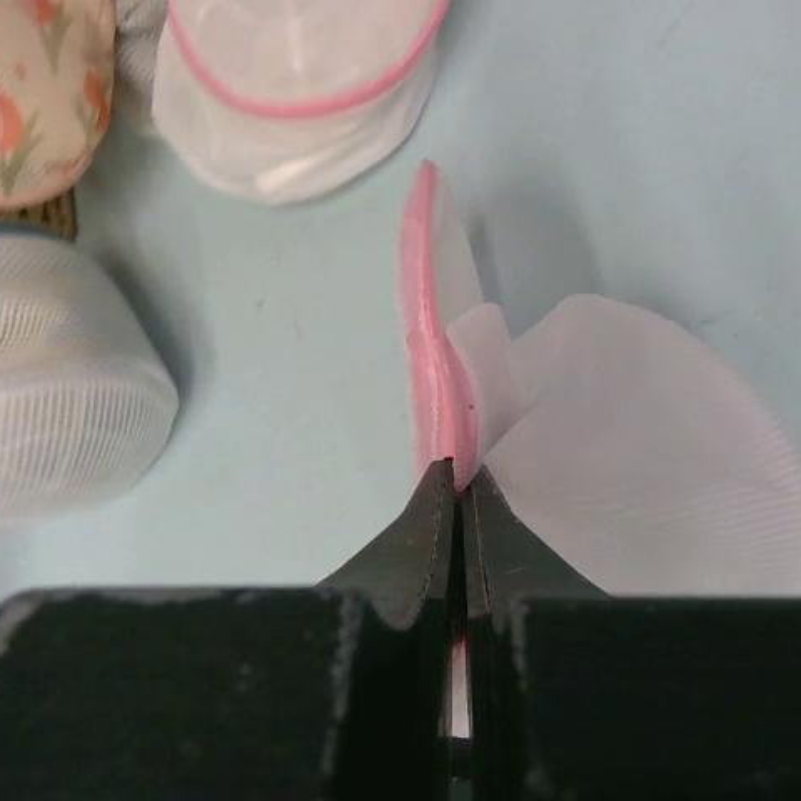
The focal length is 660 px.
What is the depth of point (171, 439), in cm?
44.0
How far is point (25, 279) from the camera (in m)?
0.377
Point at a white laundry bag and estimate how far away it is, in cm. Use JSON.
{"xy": [50, 401], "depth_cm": 33.5}
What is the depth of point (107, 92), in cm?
39.0
